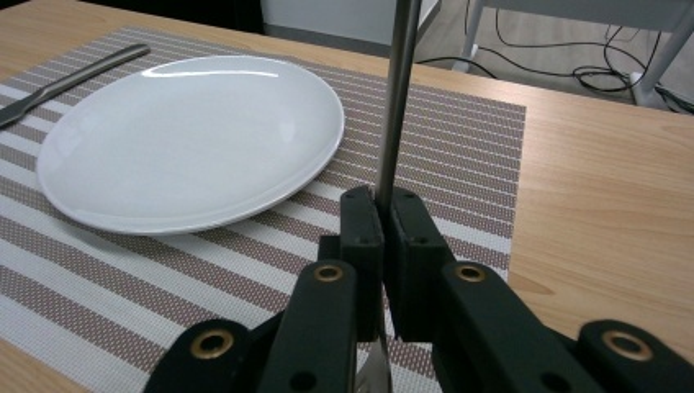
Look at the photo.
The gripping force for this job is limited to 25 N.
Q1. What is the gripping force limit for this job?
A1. The gripping force limit is 25 N.

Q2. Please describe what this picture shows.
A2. A black gripper holds a slender metal utensil upright over a table set for a meal.

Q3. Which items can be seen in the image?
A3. Plate, knife, striped placemat, table, gripper, held metal utensil, cables

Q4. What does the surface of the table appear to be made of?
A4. The table surface appears to be made of light-coloured wood or a wood-effect laminate.

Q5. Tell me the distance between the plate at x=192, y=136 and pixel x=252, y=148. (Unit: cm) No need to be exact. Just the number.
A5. 5

